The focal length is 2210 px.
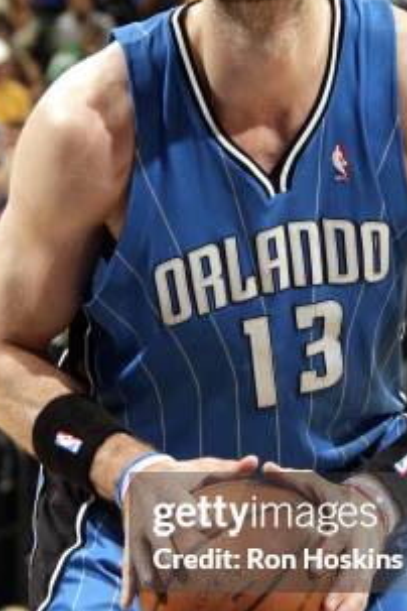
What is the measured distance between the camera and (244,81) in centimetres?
402

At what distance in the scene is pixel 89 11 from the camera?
1575cm

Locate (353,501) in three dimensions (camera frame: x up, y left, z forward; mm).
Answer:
(-323, -248, 3641)

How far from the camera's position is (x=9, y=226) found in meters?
3.97

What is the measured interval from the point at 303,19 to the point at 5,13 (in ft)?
37.9

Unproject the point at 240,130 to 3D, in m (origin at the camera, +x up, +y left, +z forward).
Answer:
(0.32, -0.07, 4.06)

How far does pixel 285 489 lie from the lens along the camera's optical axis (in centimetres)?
354

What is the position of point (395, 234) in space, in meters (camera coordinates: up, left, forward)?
(0.13, -0.35, 4.04)

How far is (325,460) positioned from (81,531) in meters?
0.46

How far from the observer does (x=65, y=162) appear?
3.92 metres

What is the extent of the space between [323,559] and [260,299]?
0.62m

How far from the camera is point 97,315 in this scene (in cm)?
407

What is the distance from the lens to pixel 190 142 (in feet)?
13.2

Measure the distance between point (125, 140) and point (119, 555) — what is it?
748mm

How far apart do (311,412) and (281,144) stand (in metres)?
0.49

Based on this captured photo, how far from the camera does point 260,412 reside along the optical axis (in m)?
4.02

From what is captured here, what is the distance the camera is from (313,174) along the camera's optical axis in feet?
13.2

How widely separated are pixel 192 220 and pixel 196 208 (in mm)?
23
